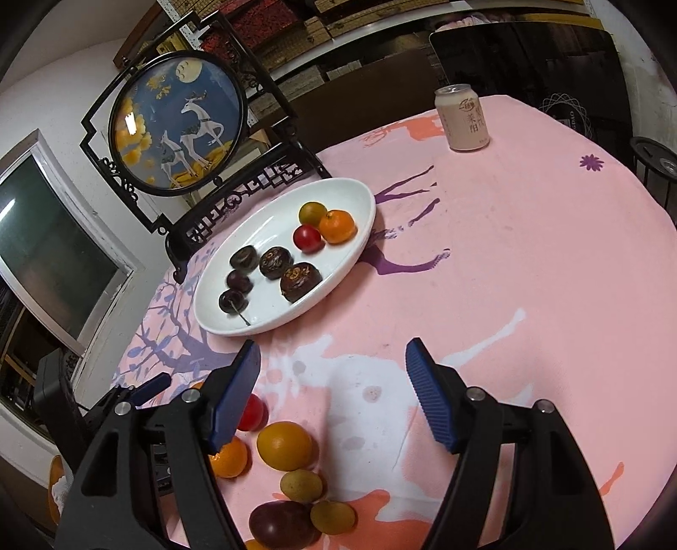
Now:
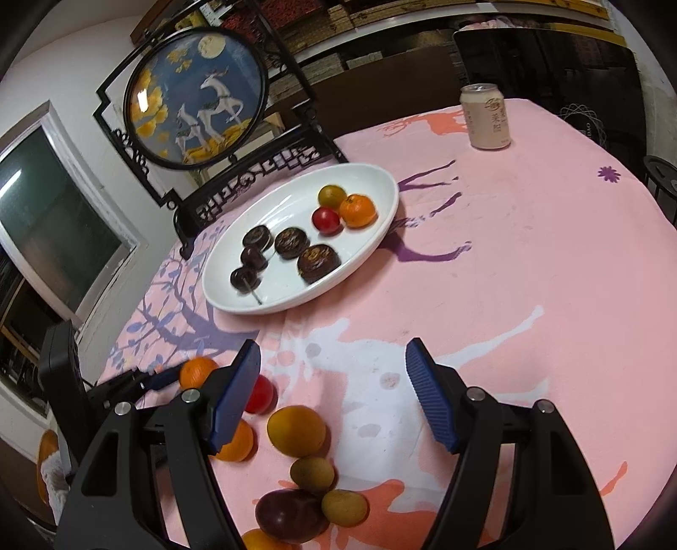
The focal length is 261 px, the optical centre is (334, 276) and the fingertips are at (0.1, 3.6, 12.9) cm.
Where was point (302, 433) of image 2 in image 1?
[291, 447]
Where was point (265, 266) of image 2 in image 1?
[251, 288]
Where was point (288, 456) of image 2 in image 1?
[278, 470]
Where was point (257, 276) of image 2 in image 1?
[244, 297]
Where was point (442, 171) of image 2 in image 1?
[420, 179]
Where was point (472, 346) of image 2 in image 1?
[453, 355]
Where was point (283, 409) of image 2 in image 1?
[272, 425]
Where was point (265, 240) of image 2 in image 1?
[250, 260]
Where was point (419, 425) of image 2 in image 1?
[402, 436]
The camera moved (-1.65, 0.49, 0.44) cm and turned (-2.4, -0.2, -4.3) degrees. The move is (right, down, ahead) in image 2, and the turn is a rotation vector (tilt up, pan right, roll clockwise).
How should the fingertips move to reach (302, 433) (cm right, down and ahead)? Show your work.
In image 1: (291, 447)
Lens distortion: too large to triangulate
Depth ≈ 13.2 cm
Right of the camera ≈ -1.9 cm
Down from the camera ≈ 9.2 cm
Offset = (right, down, depth) − fingertips = (-1.9, 9.2, 13.2) − (0.1, 3.6, 12.9) = (-2.0, 5.6, 0.3) cm
Between the fingers? no
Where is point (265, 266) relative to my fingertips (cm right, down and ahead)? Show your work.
In image 1: (251, 288)
Lens distortion: too large to triangulate
Depth ≈ 30.2 cm
Right of the camera ≈ -8.2 cm
Down from the camera ≈ -1.2 cm
Offset = (right, down, depth) − fingertips = (-8.2, -1.2, 30.2) − (0.1, 3.6, 12.9) = (-8.3, -4.8, 17.3) cm
Between the fingers? no
